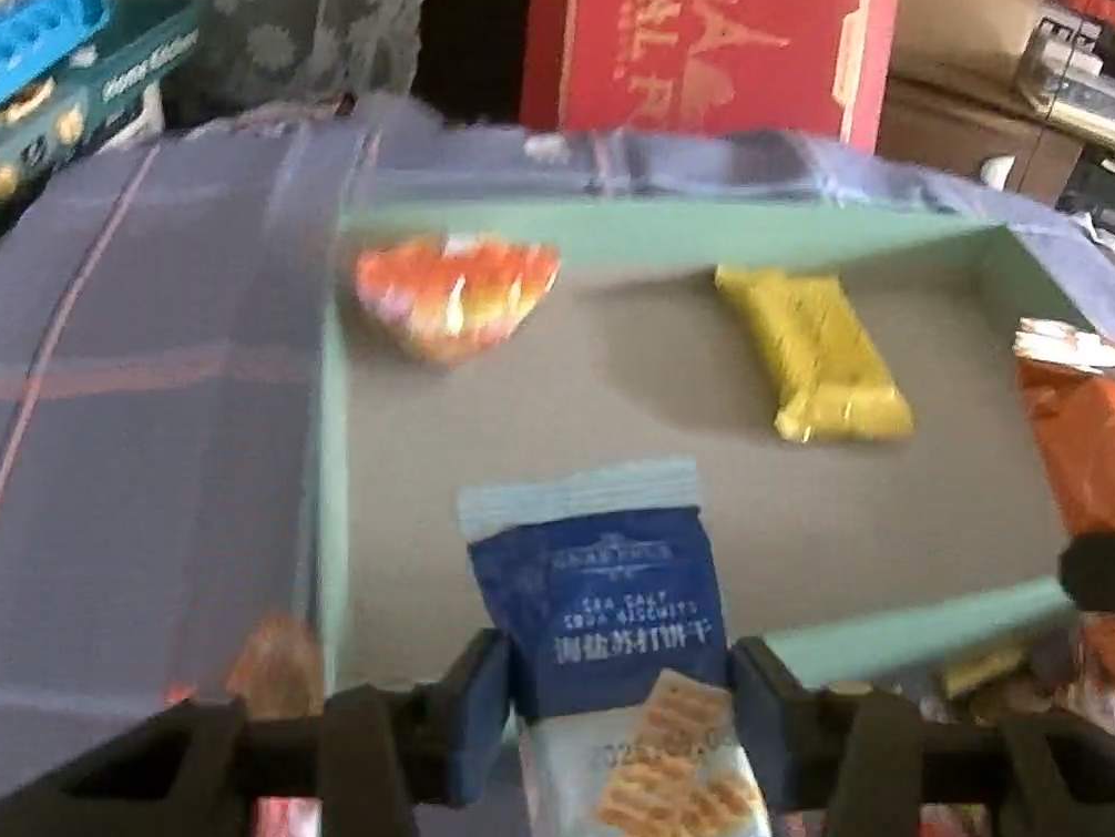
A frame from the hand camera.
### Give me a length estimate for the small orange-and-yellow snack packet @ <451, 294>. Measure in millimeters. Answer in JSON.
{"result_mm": 77}

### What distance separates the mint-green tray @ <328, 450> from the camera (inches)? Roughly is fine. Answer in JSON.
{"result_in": 11}

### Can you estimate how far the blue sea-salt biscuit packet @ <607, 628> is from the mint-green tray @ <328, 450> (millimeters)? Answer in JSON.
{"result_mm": 173}

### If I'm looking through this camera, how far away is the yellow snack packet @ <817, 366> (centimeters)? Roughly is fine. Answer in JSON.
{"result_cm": 38}

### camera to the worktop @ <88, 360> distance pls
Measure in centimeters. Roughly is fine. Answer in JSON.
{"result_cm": 35}

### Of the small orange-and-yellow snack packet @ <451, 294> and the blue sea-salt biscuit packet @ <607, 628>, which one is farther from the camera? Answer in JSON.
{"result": "small orange-and-yellow snack packet"}

